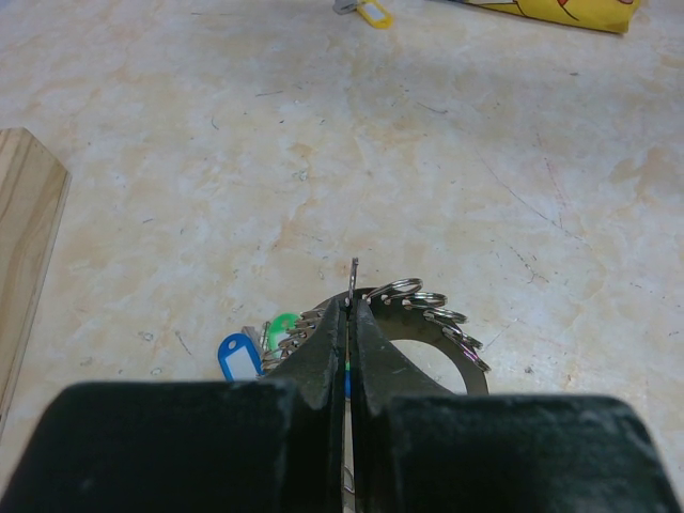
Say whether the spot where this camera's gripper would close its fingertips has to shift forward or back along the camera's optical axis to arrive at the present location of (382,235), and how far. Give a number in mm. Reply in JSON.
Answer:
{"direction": "forward", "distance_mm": 135}

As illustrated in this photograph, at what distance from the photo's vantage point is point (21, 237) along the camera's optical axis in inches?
10.75

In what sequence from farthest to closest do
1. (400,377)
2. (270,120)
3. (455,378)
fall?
(270,120) → (455,378) → (400,377)

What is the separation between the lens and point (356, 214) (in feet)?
0.967

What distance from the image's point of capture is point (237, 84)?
375 millimetres

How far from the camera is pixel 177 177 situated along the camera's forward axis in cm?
32.5

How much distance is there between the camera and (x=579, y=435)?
1.24 inches

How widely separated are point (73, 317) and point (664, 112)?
17.89 inches

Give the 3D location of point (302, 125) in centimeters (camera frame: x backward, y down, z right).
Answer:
(-34.3, -10.8, -3.7)

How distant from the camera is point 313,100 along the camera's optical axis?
1.168 feet

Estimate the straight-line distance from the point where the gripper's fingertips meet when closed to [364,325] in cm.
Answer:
3.3

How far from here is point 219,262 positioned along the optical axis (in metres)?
0.284

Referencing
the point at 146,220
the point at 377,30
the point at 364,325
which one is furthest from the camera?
the point at 377,30

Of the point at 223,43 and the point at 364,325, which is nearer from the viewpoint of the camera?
the point at 364,325

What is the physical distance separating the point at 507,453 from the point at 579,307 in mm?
253

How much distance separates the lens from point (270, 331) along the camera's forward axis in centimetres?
25.6

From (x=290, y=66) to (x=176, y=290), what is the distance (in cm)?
23.2

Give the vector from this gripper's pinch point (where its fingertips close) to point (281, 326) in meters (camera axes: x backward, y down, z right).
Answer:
(-0.107, 0.023, -0.041)

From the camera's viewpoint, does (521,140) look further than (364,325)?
Yes

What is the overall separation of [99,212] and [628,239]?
0.374m

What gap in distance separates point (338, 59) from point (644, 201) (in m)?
0.275

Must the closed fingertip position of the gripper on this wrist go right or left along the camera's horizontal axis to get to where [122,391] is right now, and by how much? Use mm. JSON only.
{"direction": "left", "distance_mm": 20}

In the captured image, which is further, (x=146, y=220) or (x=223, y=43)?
(x=223, y=43)

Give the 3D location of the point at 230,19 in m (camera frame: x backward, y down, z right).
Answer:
(-0.429, -0.246, -0.121)

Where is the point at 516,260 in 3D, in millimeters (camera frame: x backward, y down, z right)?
(-267, 2, 109)

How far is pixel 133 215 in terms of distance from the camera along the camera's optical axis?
0.310 metres

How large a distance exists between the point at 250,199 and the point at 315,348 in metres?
0.229
